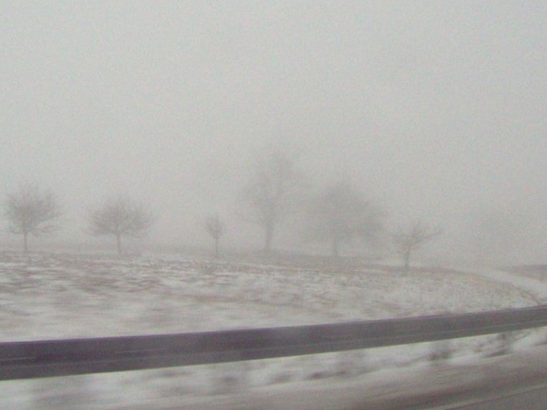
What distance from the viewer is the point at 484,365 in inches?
387

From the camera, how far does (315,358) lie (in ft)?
40.4

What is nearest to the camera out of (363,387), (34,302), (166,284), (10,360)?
(10,360)

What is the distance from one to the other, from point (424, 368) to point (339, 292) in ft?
51.9

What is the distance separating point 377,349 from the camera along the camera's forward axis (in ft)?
45.0

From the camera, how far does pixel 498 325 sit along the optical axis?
35.1 feet

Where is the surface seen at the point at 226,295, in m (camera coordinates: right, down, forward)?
(-1.36, 2.51, 20.22)

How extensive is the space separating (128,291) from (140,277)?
19.7ft

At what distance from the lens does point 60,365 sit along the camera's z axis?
5.71m

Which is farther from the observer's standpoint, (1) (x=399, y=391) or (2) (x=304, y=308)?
(2) (x=304, y=308)

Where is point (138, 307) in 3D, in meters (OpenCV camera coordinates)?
(-3.09, 2.26, 15.78)

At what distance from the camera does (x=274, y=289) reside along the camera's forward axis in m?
23.2

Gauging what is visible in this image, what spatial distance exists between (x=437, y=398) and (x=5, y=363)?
4.76 metres

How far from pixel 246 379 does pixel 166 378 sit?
1.53 m

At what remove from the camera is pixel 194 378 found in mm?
10109

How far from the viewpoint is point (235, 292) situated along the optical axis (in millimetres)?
20576

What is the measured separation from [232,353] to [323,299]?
14911 mm

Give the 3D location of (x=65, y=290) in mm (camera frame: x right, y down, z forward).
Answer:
(-5750, 2277, 18821)

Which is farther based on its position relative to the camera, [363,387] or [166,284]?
[166,284]

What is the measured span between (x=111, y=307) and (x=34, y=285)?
4907 millimetres

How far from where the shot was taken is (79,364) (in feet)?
19.1

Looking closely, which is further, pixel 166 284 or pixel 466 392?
pixel 166 284

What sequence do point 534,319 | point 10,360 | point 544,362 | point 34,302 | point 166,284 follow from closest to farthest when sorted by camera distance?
point 10,360
point 544,362
point 534,319
point 34,302
point 166,284
